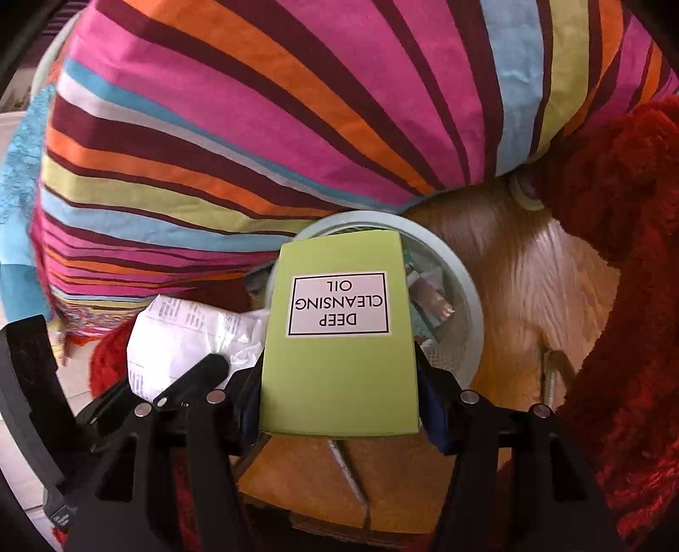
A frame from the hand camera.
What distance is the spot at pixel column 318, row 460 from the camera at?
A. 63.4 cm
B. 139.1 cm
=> A
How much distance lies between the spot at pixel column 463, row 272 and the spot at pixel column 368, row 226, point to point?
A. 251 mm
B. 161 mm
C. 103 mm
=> C
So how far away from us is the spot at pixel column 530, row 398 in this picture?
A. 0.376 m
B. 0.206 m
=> A
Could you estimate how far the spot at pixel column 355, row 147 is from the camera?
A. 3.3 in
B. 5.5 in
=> B
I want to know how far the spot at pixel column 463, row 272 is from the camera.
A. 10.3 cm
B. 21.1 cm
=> B
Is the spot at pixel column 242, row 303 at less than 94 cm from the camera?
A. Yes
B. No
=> A
